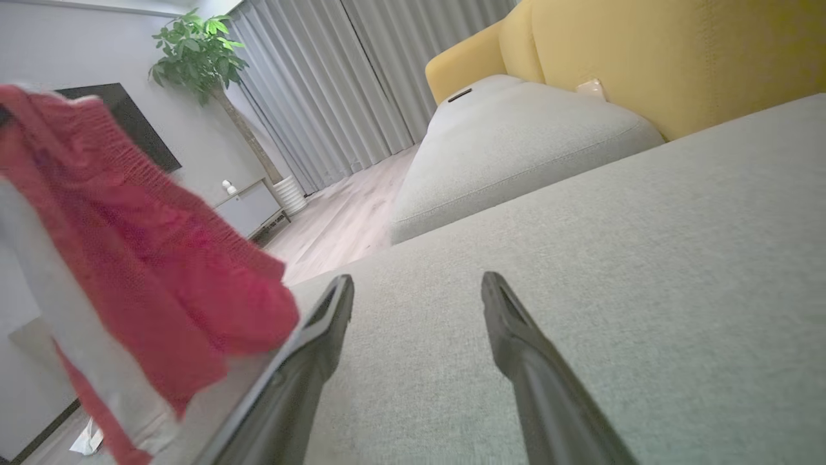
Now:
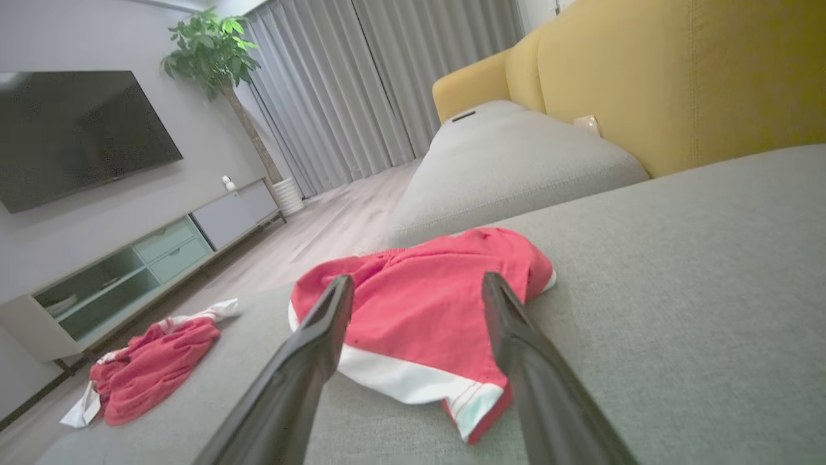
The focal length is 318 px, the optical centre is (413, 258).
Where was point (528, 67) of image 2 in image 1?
[523, 36]
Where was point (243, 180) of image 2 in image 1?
[243, 183]
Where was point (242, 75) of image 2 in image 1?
[232, 76]
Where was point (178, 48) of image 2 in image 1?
[164, 55]
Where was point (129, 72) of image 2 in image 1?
[118, 84]
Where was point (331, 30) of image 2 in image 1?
[316, 20]
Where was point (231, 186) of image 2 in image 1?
[232, 190]
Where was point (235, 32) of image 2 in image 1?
[219, 33]
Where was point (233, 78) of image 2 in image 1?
[222, 80]
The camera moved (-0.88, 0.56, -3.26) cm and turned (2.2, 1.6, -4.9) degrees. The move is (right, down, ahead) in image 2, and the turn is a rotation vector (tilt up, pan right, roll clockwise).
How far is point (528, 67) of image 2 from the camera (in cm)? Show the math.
Same point in image 1: (523, 36)
Lens distortion: small
Corrected for the turn = (523, 36) rotated by (-2.2, -1.6, 4.9) degrees = (528, 65)
Parallax in y = 65 - 67 = -2 px, too small to triangulate
Depth by eye ≈ 153.5 cm
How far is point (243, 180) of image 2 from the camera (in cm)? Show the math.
Same point in image 1: (243, 183)
Lens distortion: small
Corrected for the turn = (243, 183) rotated by (-2.2, -1.6, 4.9) degrees = (240, 180)
Parallax in x = 240 - 243 = -3 px, too small to triangulate
Depth by eye ≈ 331.5 cm
